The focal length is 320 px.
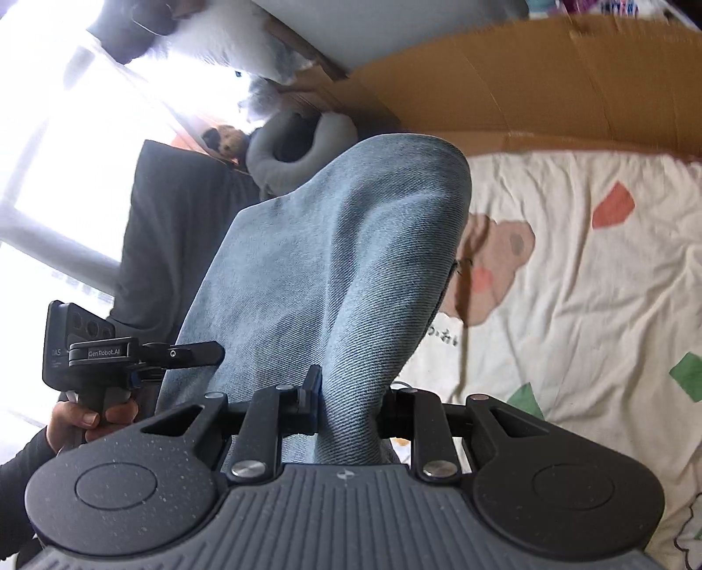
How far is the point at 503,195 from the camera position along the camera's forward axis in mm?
457

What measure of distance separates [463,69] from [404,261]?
51.9cm

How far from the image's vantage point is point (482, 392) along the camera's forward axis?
1.243 ft

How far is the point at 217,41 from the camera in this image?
0.55 meters

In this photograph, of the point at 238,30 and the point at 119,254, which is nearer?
the point at 238,30

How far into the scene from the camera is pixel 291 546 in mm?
39

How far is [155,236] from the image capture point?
766 millimetres

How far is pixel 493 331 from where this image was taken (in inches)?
15.76

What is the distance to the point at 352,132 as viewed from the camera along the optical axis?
709 millimetres

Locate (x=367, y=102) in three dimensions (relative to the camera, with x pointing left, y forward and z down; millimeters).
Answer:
(-47, 687, -471)

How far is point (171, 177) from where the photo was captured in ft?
2.44

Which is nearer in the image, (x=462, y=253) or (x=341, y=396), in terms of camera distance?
(x=341, y=396)

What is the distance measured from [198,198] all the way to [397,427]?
85.6 centimetres

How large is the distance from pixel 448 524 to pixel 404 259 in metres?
0.09

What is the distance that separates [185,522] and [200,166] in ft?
3.02

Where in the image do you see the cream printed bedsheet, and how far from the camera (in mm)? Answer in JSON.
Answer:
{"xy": [570, 285], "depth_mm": 340}

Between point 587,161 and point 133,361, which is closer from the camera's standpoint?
point 133,361

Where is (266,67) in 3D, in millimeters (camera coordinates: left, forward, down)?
(189, 609, -540)
